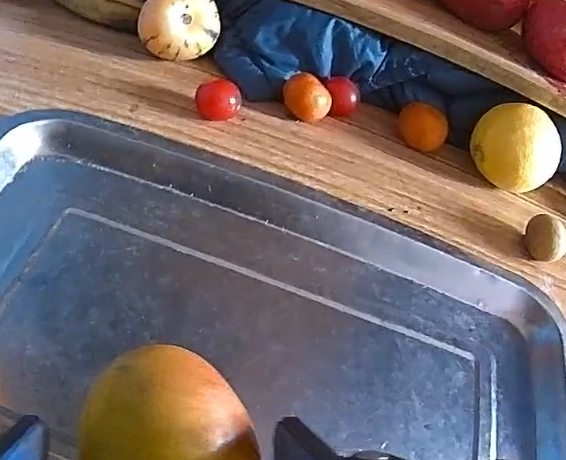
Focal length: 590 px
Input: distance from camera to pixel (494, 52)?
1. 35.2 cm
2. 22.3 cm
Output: 1
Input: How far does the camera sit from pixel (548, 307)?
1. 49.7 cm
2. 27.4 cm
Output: 2
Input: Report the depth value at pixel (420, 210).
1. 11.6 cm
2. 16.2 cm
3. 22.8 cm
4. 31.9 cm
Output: 4
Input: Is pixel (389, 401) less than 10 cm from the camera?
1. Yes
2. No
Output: 2
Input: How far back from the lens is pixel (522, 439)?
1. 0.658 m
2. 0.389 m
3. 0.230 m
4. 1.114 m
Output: 3
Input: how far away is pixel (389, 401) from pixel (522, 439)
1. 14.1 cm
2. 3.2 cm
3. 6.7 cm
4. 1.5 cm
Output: 3
